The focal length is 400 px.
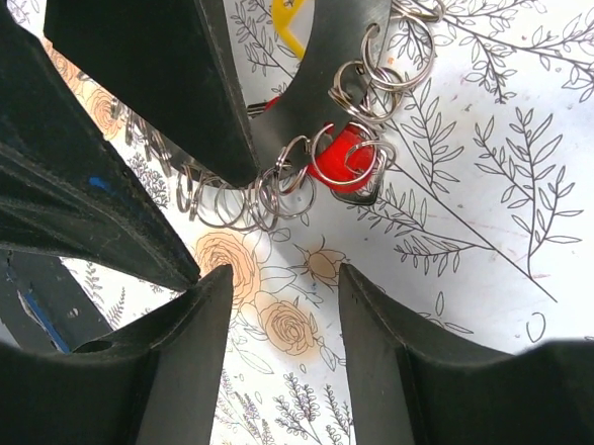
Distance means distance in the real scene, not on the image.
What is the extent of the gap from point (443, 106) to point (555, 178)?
1.56 inches

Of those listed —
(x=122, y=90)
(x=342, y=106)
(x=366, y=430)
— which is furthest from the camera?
(x=342, y=106)

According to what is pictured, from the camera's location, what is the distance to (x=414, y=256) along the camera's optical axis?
146 millimetres

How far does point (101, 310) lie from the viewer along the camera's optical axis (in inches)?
10.03

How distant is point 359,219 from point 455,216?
0.04 metres

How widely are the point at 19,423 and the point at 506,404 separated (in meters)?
0.05

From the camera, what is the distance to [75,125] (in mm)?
67

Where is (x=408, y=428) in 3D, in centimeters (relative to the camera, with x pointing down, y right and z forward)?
(3.3, 1.8, 6.3)

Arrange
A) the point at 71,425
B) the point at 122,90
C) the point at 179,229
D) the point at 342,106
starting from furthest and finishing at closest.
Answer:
the point at 179,229 → the point at 342,106 → the point at 122,90 → the point at 71,425

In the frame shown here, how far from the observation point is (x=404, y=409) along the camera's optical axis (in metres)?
0.07

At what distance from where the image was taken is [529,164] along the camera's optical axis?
0.399ft

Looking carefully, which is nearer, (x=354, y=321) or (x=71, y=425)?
(x=71, y=425)

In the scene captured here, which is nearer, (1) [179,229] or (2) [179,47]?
(2) [179,47]

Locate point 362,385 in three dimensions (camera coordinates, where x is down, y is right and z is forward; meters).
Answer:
(0.041, 0.017, 0.101)

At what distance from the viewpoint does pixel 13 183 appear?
7.9 centimetres

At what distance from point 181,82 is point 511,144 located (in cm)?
10.0

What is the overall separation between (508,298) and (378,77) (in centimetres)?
8.7

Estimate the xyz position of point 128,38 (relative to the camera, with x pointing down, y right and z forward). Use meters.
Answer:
(-0.049, -0.046, 0.105)

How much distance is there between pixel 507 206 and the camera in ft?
0.42

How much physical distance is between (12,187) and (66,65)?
170mm

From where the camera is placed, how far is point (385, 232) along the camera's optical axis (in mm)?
149

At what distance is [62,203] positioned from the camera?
84 millimetres
